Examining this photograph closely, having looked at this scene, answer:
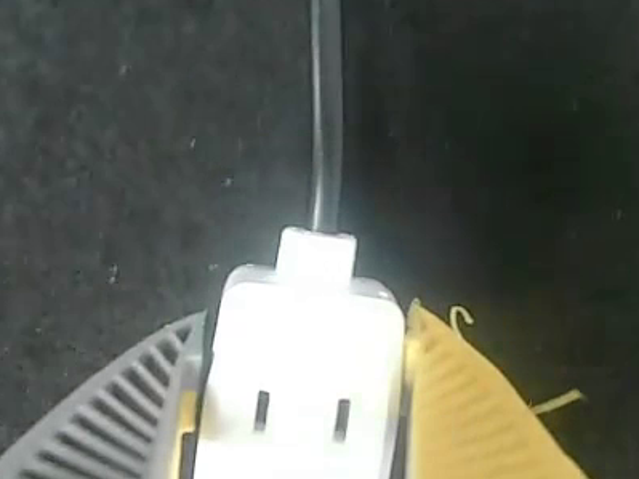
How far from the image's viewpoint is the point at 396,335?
0.394 feet

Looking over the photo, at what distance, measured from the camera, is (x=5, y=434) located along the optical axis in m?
0.188

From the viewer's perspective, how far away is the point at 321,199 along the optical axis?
0.135 m

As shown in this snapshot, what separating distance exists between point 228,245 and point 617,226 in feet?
0.258

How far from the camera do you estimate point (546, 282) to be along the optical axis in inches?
6.15

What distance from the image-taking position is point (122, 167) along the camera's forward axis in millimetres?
139

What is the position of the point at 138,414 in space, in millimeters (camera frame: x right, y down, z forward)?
(-25, 24, 100)

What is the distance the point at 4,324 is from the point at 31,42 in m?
0.069

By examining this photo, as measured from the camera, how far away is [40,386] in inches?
6.95

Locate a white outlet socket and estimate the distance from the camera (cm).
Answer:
(293, 449), 12.2 cm

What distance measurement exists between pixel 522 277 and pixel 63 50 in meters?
0.101

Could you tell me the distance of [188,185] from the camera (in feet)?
0.466

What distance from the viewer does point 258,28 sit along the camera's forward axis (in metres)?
0.124

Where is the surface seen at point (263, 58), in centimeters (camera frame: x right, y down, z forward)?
(-1.0, -3.2, 12.7)

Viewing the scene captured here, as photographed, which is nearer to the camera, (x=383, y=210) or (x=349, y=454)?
(x=349, y=454)

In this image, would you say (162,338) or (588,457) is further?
(588,457)
